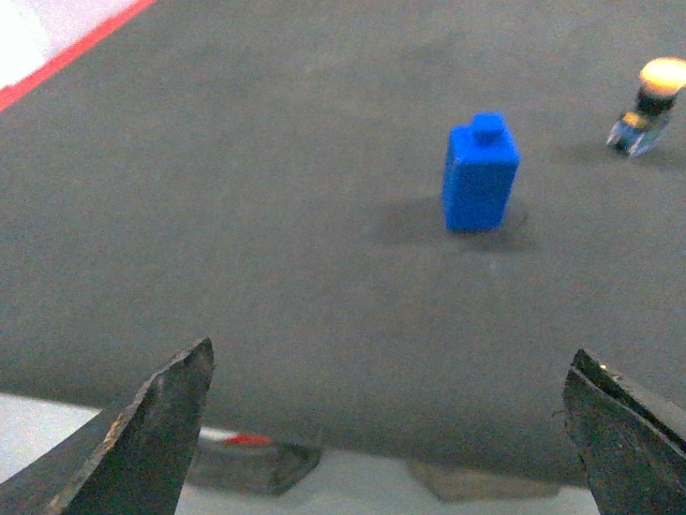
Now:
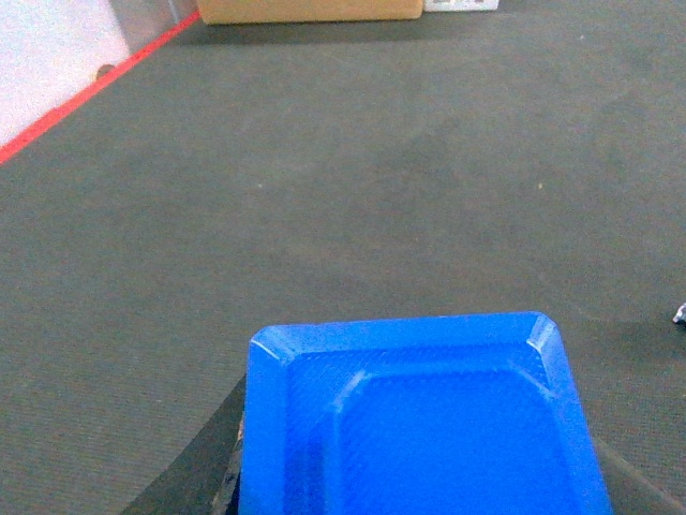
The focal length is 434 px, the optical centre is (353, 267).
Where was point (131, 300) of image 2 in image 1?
[223, 132]
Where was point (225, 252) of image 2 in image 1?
[288, 107]
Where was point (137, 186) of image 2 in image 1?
[205, 68]
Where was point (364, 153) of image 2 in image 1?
[388, 51]
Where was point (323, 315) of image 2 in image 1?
[368, 139]
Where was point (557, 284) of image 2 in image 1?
[532, 125]
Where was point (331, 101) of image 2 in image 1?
[356, 16]
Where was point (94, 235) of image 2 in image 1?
[180, 97]
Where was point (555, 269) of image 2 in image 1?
[531, 117]
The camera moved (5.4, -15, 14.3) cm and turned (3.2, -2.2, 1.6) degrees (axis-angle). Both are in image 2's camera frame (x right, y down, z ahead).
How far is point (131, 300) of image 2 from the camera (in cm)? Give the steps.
Match in image 1: (223, 132)
Lens distortion: small
Without the rotation = (223, 132) rotated by (-3.2, 2.2, -1.6) degrees = (240, 163)
Parallax in y = 163 − 300 = -137 px
Pixels from centre = 163 − 267 = -104 px
Depth = (focal length × move down − pixels from centre × move ahead) ÷ parallax = (434 × (-15) − (-104) × 14.3) ÷ (-137) = (-6510 − (-1487.2)) ÷ (-137) = -5022.8 ÷ (-137) = 36.7 cm
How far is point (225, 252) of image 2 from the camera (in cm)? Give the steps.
Match in image 1: (288, 107)
Lens distortion: small
Without the rotation = (288, 107) rotated by (-3.2, 2.2, -1.6) degrees = (302, 136)
Parallax in y = 136 − 252 = -116 px
Pixels from centre = 136 − 267 = -131 px
Depth = (focal length × move down − pixels from centre × move ahead) ÷ parallax = (434 × (-15) − (-131) × 14.3) ÷ (-116) = (-6510 − (-1873.3)) ÷ (-116) = -4636.7 ÷ (-116) = 40.0 cm
